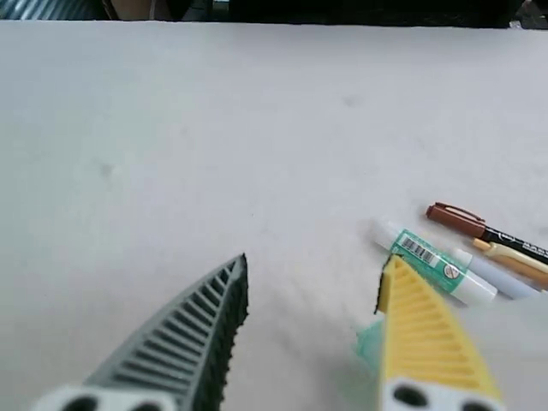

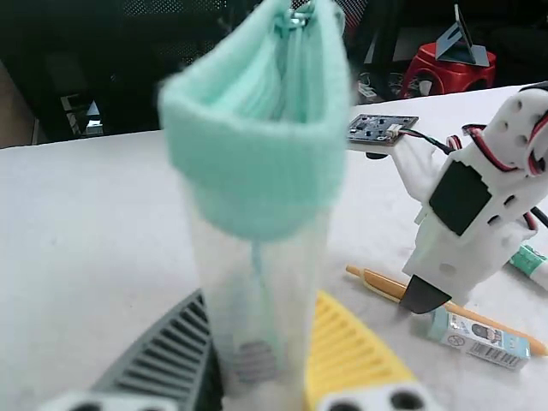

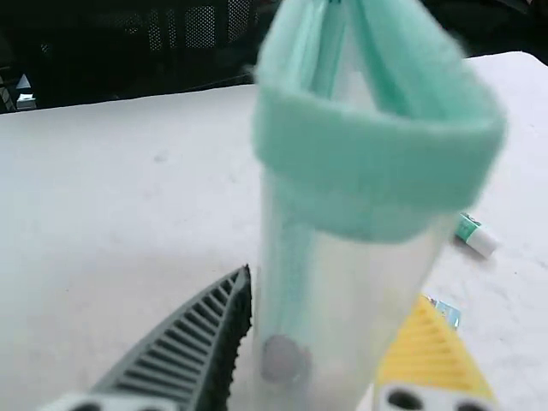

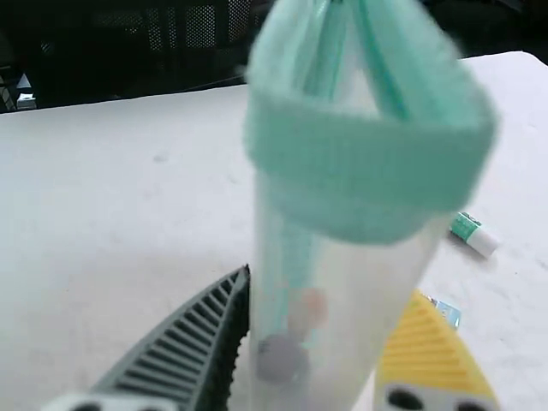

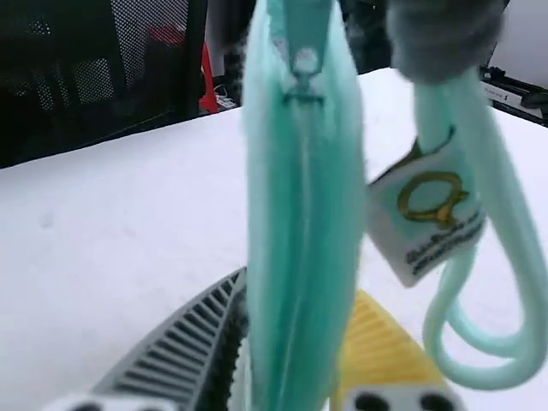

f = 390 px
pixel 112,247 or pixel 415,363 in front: Pixel 415,363.
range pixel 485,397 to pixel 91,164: 418 mm.
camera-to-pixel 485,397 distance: 243 mm.
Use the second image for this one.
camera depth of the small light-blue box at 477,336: 255 mm.
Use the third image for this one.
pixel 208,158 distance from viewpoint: 382 mm.
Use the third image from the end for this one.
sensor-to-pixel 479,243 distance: 310 mm.
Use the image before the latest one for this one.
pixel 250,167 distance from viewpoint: 375 mm.
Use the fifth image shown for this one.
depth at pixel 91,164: 430 mm.
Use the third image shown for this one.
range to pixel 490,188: 377 mm.
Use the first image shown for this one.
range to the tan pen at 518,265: 271 mm.
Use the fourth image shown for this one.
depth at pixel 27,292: 266 mm.
